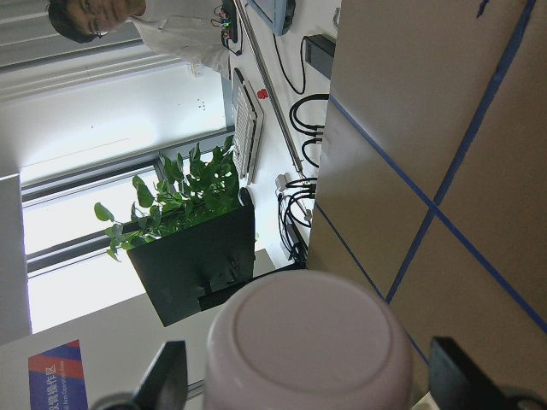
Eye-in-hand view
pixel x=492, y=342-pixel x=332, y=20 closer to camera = pixel x=492, y=342
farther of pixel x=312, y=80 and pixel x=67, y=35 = pixel x=67, y=35
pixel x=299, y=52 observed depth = 31in
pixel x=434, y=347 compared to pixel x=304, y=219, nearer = pixel x=434, y=347
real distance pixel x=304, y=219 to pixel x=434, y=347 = 35in
